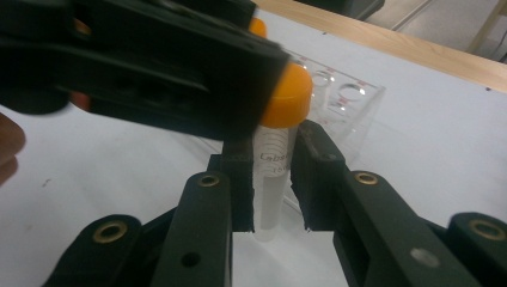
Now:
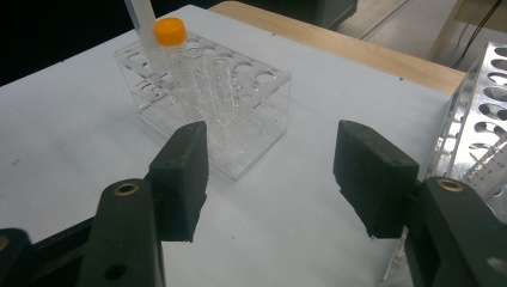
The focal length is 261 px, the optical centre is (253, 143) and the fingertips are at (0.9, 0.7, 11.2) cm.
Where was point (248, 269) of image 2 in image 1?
out of view
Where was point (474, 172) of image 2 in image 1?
out of view
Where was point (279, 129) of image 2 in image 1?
[351, 152]
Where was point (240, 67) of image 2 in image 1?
[317, 78]
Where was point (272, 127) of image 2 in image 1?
[349, 153]
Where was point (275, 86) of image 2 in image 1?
[366, 106]
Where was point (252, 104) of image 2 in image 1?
[345, 131]
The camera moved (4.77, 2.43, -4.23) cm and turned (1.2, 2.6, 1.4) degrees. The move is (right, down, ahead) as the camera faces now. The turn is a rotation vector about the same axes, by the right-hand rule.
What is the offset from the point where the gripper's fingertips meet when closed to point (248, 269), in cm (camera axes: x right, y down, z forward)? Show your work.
In image 1: out of view, so can't triangulate
Depth by eye ≈ 18.8 cm
Right of the camera = (x - centre x) · depth / focal length = (248 - 253) · 18.8 / 261 = -0.4 cm
Down from the camera = (y - centre y) · depth / focal length = (269 - 143) · 18.8 / 261 = 9.1 cm
Offset = (right, down, depth) - fingertips = (-0.4, 9.1, 18.8) - (0.9, 0.7, 11.2) = (-1.3, 8.4, 7.6) cm
Between the fingers? no
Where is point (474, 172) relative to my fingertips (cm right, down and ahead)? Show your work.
In image 1: out of view, so can't triangulate
Depth by eye ≈ 14.6 cm
Right of the camera ≈ 12.5 cm
Down from the camera ≈ 1.7 cm
Offset = (right, down, depth) - fingertips = (12.5, 1.7, 14.6) - (0.9, 0.7, 11.2) = (11.6, 1.0, 3.4) cm
Between the fingers? no
